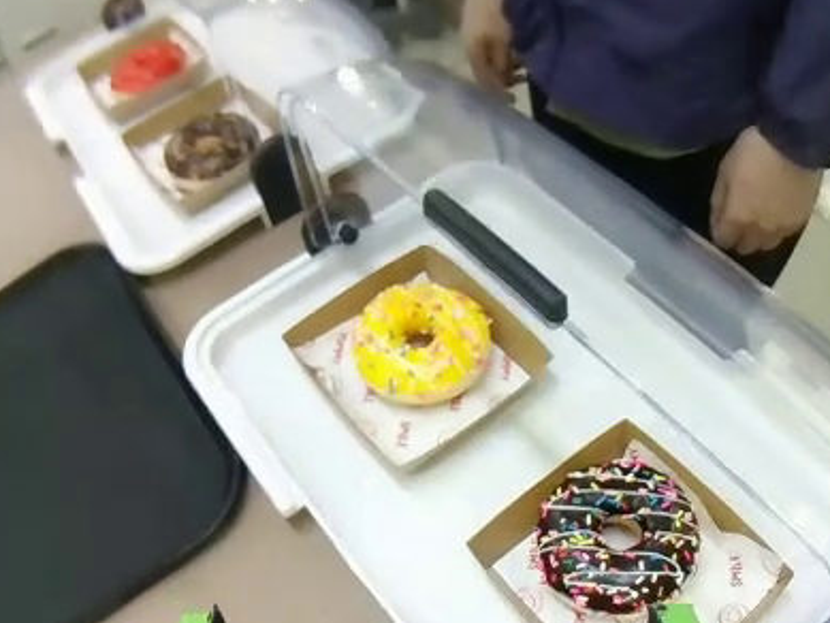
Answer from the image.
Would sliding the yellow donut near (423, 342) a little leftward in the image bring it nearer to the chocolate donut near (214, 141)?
yes

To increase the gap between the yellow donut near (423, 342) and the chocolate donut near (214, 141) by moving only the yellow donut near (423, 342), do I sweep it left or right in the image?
right

